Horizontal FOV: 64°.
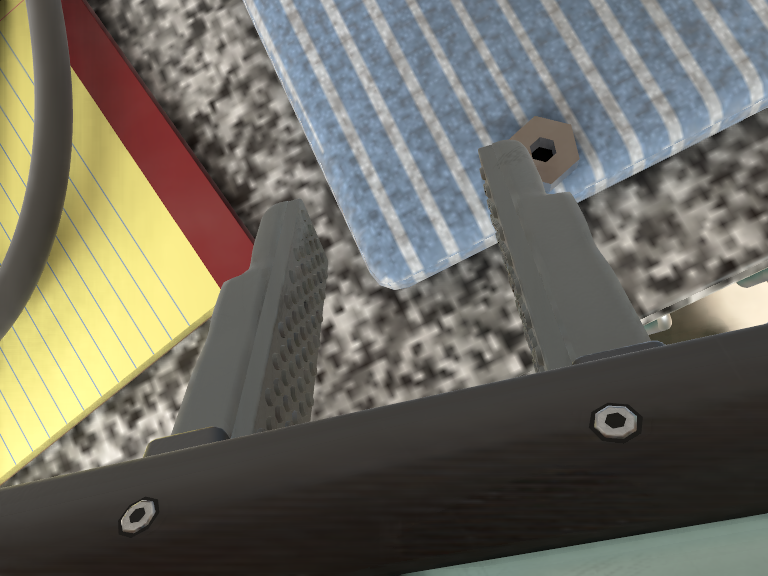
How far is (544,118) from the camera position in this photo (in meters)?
0.21

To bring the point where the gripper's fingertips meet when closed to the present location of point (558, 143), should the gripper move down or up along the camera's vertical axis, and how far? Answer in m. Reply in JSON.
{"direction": "up", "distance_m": 0.029}

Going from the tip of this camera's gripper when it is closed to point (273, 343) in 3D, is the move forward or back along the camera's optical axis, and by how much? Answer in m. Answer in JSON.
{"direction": "back", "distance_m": 0.044}

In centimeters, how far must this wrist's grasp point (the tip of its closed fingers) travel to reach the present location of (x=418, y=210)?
7.3

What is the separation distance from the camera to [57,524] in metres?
0.07

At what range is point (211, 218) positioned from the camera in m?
0.26

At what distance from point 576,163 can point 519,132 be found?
0.86 inches

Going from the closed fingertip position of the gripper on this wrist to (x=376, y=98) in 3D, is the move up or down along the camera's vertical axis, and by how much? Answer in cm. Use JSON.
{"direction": "up", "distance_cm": 5.2}

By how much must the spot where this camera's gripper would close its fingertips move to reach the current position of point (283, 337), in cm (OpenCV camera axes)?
(-2.2, 2.9, -3.8)

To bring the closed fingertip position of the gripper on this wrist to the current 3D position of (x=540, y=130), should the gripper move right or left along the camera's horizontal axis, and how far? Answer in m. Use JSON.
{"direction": "right", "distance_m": 0.049}

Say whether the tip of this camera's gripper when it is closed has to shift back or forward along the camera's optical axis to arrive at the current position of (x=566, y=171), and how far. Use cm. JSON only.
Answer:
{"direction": "forward", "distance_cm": 5.4}

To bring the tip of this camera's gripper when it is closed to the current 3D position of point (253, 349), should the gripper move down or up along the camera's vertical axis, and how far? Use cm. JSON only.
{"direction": "down", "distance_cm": 3.0}

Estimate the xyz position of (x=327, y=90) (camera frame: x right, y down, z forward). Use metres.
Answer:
(-0.022, -0.076, 0.237)

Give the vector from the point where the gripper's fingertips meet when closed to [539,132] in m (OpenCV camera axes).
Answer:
(0.049, -0.033, 0.057)

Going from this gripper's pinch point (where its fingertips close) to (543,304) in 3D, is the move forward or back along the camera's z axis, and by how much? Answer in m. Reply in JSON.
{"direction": "back", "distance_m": 0.058}

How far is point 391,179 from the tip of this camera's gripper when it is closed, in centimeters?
7.8

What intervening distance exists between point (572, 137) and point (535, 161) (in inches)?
0.56

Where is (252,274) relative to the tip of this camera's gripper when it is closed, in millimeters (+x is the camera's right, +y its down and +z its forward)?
(-30, 17, -27)

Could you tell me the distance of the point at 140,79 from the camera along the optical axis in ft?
0.92

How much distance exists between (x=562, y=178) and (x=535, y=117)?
0.074 feet
